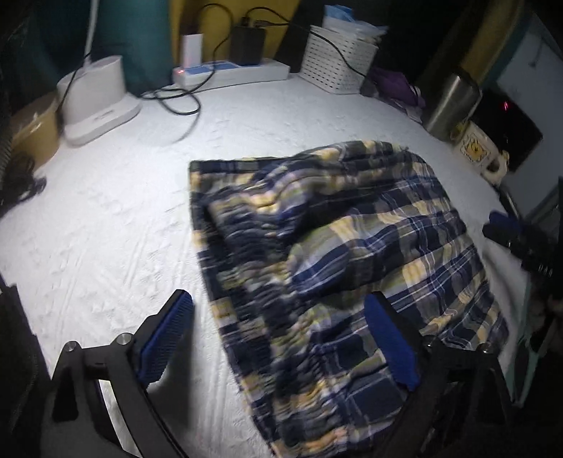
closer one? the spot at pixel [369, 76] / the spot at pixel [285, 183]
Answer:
spot at pixel [285, 183]
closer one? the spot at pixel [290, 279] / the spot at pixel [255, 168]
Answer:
spot at pixel [290, 279]
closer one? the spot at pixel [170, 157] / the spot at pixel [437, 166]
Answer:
spot at pixel [170, 157]
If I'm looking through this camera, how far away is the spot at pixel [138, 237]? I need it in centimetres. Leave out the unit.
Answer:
12.5
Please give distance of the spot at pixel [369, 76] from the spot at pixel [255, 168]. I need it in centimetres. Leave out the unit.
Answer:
36.6
